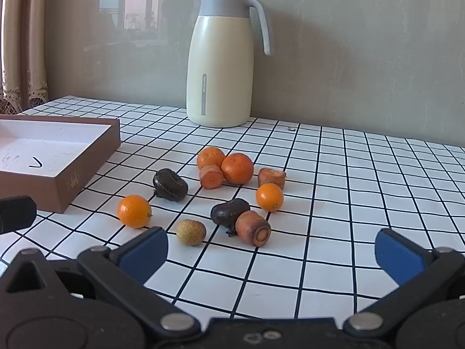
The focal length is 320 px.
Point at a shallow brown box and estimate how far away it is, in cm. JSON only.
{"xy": [43, 158], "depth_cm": 41.2}
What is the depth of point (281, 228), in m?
0.340
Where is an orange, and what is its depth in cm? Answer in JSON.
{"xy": [134, 210], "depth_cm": 29.8}
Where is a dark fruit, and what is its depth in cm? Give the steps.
Pixel: (169, 185)
Opposite edges: (152, 179), (187, 190)
Apparent span = √((187 − 152)² + (190 − 179)²) = 37 px
Physical span ≈ 4.3 cm
Depth = focal length × physical span / apparent span = 320 × 4.3 / 37 = 37.2 cm
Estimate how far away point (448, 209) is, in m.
0.396
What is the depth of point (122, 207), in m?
0.300
